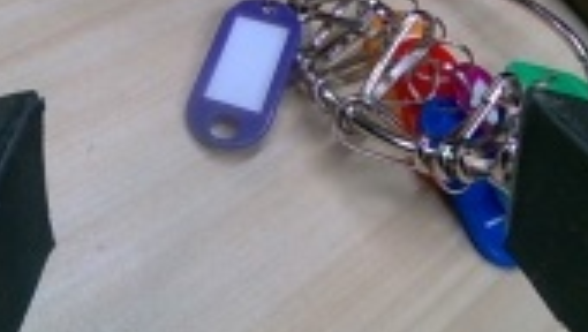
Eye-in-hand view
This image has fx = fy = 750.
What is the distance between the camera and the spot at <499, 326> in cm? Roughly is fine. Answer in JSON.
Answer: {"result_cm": 19}
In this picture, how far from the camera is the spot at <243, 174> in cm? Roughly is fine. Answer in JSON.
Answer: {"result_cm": 18}
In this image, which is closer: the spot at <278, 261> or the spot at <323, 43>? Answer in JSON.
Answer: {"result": "spot at <278, 261>"}
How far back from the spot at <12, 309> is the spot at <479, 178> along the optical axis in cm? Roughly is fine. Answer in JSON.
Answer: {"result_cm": 9}
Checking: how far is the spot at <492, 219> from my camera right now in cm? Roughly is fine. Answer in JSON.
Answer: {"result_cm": 20}
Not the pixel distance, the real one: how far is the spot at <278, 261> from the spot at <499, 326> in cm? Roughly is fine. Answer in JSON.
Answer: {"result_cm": 6}
